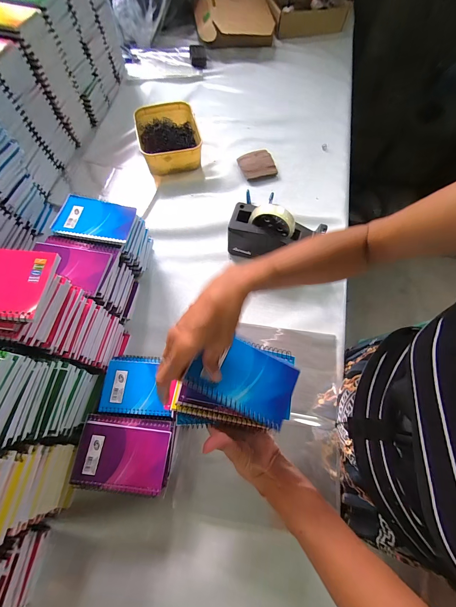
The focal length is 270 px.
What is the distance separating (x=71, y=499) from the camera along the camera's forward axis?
42.1 centimetres

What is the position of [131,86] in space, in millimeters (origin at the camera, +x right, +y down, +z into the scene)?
(-330, -745, 911)

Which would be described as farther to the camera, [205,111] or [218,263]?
[205,111]

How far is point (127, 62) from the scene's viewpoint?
97.6 cm

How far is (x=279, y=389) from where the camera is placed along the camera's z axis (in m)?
0.332

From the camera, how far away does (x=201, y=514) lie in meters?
0.414

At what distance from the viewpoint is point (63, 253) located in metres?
0.449

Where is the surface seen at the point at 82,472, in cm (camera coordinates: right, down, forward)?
(-21.1, 24.6, 38.6)

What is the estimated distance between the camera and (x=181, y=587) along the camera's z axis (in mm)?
380

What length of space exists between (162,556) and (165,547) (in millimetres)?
11

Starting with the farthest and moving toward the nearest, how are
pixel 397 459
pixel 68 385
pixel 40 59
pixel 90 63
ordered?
pixel 90 63 > pixel 40 59 > pixel 68 385 > pixel 397 459

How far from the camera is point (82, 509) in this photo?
41.7 cm

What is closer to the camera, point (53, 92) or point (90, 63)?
point (53, 92)

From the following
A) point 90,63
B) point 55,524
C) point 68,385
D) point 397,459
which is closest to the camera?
point 397,459

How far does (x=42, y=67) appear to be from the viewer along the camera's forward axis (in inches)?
24.14

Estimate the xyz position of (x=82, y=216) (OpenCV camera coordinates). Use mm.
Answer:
(-268, -160, 487)

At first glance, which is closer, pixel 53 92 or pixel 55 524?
pixel 55 524

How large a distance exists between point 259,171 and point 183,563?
82.1cm

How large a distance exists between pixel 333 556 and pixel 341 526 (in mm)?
28

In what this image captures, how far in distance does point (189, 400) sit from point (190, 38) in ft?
4.587

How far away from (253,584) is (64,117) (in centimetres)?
106.0

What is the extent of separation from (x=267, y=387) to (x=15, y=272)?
1.040 feet

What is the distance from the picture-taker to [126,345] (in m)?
0.532
